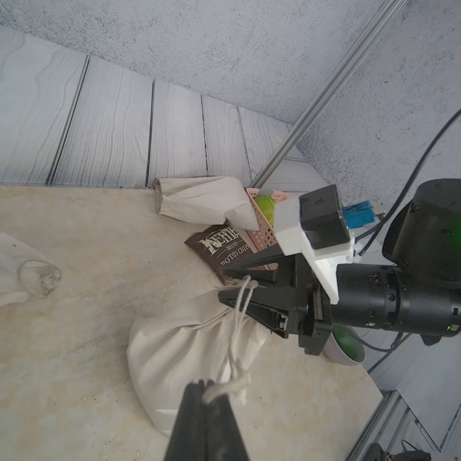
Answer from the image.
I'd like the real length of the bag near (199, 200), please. 265mm
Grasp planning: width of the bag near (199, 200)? 123mm
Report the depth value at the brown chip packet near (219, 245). 628mm
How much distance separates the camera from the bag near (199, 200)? 640mm
